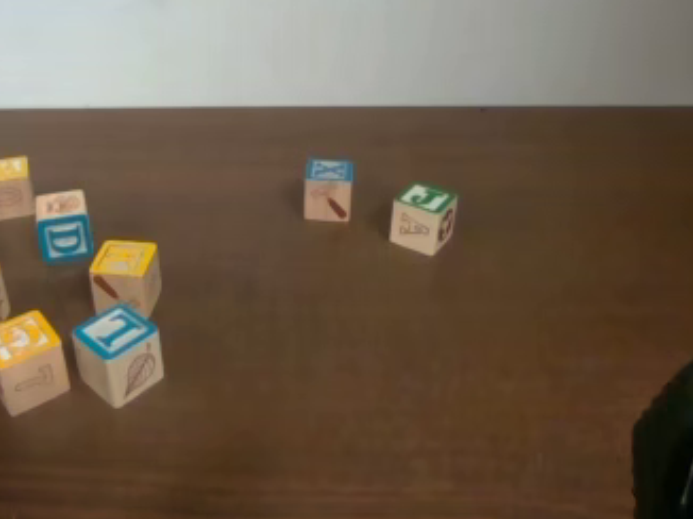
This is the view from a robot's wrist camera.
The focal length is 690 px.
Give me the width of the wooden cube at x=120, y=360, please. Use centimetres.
Approx. 4.2 centimetres
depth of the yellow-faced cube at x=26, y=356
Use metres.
Approx. 0.312 metres
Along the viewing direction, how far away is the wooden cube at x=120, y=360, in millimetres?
Approx. 313 millimetres
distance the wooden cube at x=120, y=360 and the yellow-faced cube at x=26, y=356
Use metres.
Approx. 0.042 metres
